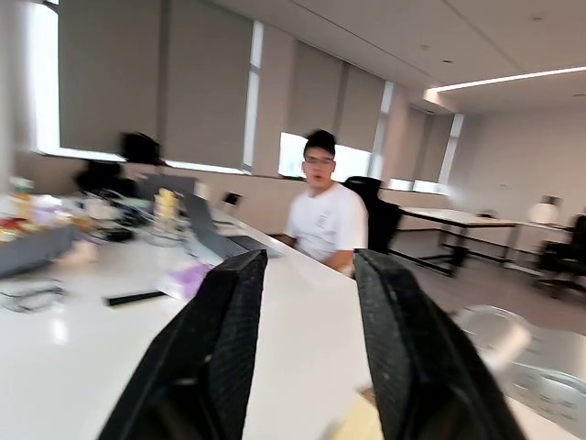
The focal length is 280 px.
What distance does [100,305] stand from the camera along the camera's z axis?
61.7 cm

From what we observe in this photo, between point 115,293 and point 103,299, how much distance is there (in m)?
0.03

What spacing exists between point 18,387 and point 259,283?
1.728ft

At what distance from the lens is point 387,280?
7.0cm

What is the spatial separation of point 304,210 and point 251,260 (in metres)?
1.40

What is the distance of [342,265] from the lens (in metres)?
1.28

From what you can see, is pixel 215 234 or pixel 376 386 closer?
pixel 376 386

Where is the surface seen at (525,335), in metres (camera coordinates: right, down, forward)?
(0.171, 0.075, 0.215)

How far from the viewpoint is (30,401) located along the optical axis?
0.37 metres

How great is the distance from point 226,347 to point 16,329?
2.262ft

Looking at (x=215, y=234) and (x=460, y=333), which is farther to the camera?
(x=215, y=234)

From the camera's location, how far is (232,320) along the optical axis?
0.212ft

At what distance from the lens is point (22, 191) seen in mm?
990

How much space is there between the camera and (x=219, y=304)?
64 millimetres

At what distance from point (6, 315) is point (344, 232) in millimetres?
1094

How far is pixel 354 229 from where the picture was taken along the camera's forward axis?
1.28 m

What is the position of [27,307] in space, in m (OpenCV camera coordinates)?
(-0.570, 0.144, 0.573)

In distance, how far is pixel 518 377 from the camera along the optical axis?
19.9 cm

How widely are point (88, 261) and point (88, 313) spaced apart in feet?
1.04

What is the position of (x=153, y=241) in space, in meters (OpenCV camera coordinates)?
(-0.580, 0.015, 1.078)
